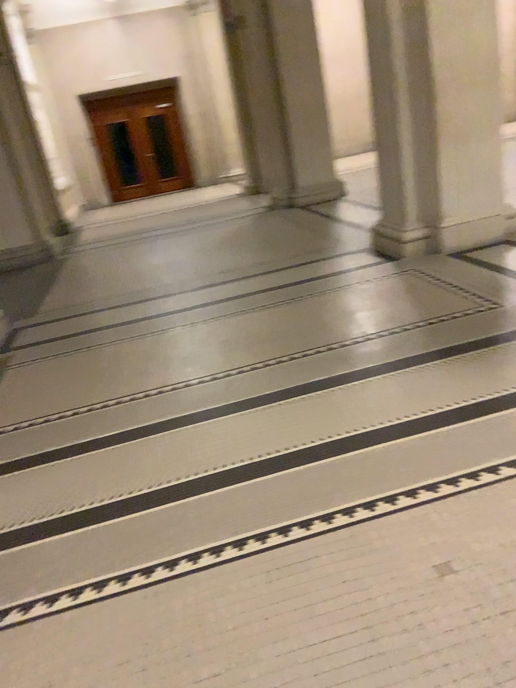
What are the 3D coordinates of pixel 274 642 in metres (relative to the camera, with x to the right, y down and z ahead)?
(0.05, 0.85, 1.58)

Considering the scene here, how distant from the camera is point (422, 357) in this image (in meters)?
3.08

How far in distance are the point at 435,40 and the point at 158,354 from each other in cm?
328

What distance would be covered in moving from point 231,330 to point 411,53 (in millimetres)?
2733

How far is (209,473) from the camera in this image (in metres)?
2.42

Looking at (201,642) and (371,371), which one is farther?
(371,371)

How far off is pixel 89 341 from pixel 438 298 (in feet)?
8.49

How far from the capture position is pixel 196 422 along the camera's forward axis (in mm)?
2891

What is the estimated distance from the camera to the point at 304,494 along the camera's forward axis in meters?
2.18

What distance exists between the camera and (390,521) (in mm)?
1954

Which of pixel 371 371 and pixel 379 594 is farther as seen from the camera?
pixel 371 371

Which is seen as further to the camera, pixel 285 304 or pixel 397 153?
pixel 397 153

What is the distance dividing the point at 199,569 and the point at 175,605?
0.15 meters

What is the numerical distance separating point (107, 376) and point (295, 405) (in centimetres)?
141

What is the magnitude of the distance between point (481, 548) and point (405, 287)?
8.91 feet

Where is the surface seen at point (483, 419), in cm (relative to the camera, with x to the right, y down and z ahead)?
(96, 35, 243)

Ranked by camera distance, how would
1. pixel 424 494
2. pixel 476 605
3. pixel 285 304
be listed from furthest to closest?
pixel 285 304 > pixel 424 494 > pixel 476 605

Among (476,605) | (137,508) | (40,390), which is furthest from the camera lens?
(40,390)

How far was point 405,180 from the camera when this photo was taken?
4.91 m

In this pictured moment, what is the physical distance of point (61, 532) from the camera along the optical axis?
2203mm

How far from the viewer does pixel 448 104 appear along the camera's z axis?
4.59m

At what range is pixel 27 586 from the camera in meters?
1.96

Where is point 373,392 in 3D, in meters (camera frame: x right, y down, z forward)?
(0.58, 0.28, 2.84)
